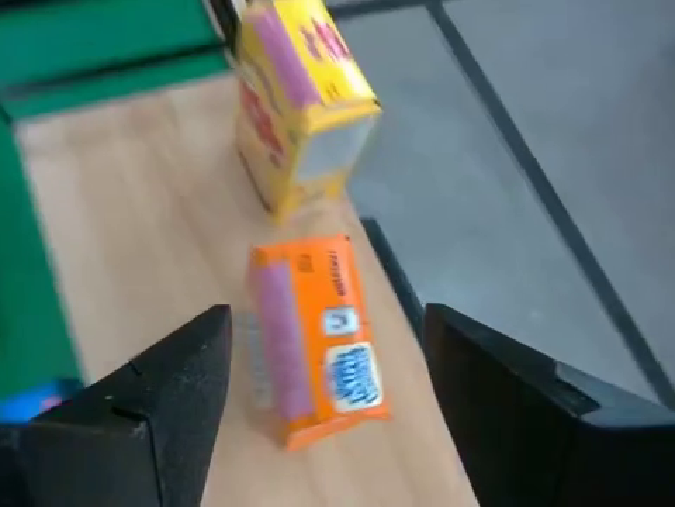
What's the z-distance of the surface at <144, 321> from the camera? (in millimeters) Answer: Close to 269 mm.
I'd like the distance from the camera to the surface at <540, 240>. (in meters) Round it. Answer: The depth is 1.57 m.
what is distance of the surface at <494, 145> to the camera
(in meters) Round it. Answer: About 1.65 m from the camera.
